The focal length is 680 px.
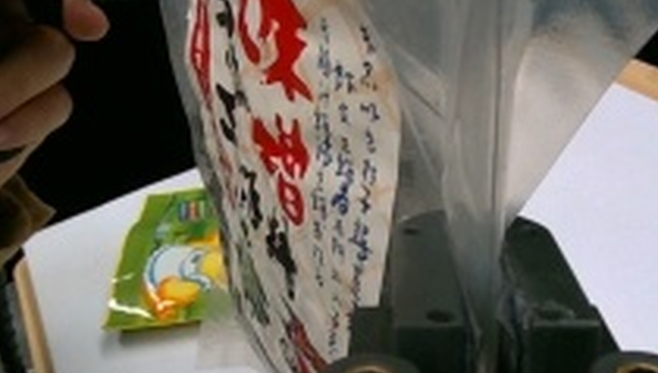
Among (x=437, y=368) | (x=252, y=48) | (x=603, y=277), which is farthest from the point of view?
(x=603, y=277)

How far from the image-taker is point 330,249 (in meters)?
0.13

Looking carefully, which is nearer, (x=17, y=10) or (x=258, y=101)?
(x=258, y=101)

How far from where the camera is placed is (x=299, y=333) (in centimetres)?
16.3

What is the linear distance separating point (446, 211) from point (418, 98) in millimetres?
16

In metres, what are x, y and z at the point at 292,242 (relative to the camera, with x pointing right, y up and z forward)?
(-0.007, -0.012, 0.148)

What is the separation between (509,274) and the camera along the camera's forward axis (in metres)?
0.09

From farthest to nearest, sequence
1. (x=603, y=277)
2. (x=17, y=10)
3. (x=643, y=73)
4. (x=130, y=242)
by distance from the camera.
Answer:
(x=643, y=73) > (x=130, y=242) > (x=603, y=277) > (x=17, y=10)

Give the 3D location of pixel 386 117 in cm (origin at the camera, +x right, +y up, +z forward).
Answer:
(0.8, 1.0, 9.5)

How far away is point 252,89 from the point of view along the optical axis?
0.14m

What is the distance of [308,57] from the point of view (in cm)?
11.3

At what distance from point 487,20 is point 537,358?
38 mm

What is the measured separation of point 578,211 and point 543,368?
0.42 m

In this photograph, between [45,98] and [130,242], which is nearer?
[45,98]

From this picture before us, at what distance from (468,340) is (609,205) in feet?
1.39

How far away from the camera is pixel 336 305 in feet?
0.45

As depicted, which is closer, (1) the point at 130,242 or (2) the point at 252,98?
(2) the point at 252,98

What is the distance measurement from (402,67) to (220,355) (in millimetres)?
359

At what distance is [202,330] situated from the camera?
1.443 feet

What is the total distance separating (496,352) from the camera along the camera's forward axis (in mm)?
82

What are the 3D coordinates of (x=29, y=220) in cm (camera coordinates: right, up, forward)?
(-14.1, -1.7, 34.2)

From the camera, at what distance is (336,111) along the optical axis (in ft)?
0.36

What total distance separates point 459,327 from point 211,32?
0.11m
